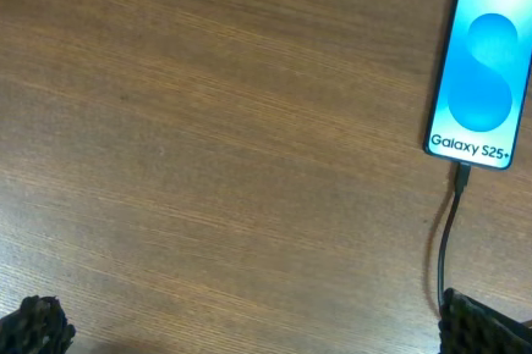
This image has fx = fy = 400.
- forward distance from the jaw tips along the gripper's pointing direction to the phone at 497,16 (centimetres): 29
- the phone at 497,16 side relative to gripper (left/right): right
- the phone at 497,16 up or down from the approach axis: up
